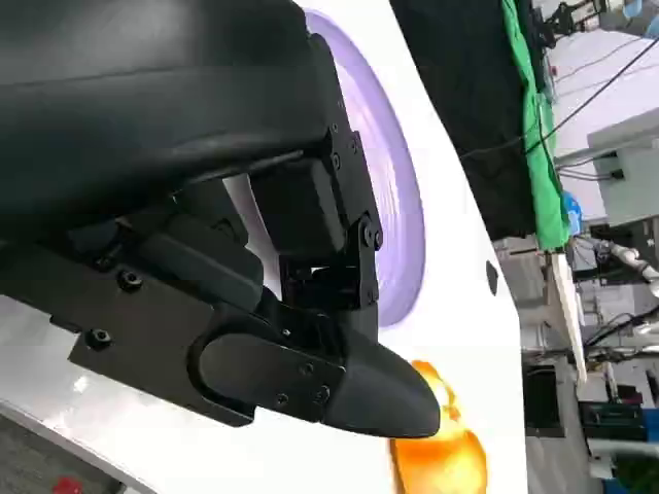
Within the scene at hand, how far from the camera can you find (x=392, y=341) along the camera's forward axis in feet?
0.996

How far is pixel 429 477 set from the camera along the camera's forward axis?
261mm

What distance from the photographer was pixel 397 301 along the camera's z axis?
0.301 meters
